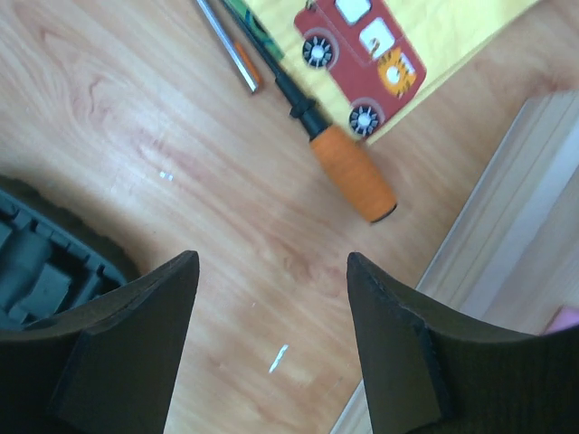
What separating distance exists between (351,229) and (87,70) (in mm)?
199

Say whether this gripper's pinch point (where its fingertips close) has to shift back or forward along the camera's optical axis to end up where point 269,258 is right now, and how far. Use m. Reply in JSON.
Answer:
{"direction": "forward", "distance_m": 0.097}

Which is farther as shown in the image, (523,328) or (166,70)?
(523,328)

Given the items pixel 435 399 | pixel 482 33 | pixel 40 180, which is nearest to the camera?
pixel 435 399

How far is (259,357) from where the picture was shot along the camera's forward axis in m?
0.26

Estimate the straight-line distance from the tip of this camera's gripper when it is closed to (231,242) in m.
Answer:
0.10

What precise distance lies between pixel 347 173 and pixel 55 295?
203 millimetres

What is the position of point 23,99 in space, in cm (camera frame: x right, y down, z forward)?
(-16.9, -7.4, 22.3)

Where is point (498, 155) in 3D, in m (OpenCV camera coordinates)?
(0.136, -0.038, 0.223)

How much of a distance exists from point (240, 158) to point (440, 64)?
0.447 ft

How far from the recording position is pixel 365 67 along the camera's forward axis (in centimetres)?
21.1

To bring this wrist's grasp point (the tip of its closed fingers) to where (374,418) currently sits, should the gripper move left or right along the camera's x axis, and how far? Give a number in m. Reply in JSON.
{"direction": "right", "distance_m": 0.033}

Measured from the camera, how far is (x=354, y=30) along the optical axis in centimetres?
20.6

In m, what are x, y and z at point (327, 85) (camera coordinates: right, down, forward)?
(0.024, -0.079, 0.214)

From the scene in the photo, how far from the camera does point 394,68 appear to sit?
0.696ft

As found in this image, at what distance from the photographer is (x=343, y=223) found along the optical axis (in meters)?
0.24

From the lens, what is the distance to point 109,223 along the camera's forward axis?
24.2cm

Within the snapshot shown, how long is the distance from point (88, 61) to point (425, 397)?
0.823ft

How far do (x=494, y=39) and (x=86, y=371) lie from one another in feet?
0.85

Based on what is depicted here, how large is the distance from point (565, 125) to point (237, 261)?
0.21 metres

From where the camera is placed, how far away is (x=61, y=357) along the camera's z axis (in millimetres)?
59

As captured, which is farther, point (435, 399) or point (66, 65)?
point (66, 65)

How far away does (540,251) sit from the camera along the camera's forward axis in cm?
24.3

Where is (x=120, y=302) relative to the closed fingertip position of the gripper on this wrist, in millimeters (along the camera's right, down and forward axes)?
(-36, 3, -59)

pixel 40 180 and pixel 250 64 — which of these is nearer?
pixel 250 64

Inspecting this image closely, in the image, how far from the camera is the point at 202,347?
0.26m

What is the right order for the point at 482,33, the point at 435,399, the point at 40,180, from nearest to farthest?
the point at 435,399, the point at 482,33, the point at 40,180
